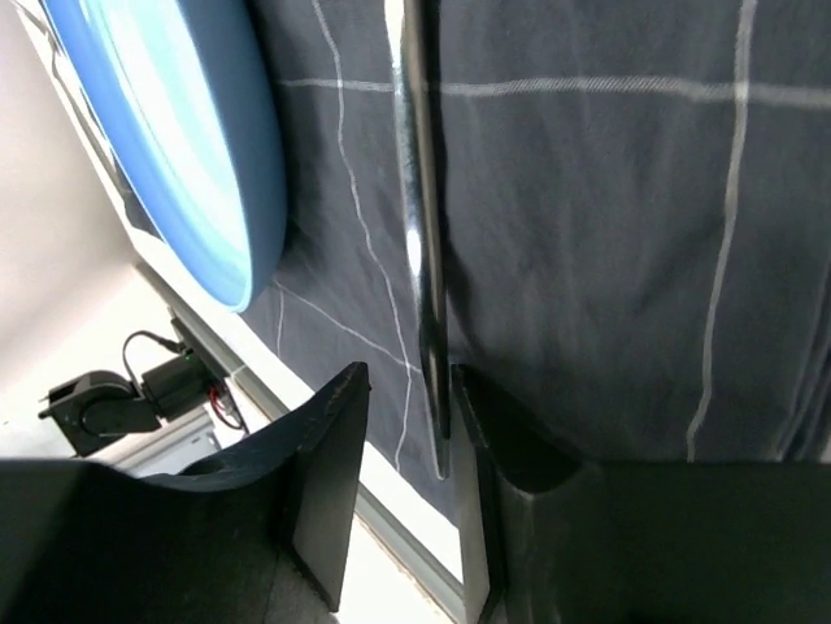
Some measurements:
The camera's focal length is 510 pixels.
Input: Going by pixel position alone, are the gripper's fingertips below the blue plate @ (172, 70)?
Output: Yes
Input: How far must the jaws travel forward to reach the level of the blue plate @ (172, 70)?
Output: 5.2 inches
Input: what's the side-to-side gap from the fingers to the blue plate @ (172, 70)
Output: Left 4.1 inches
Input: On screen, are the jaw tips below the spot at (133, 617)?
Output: No
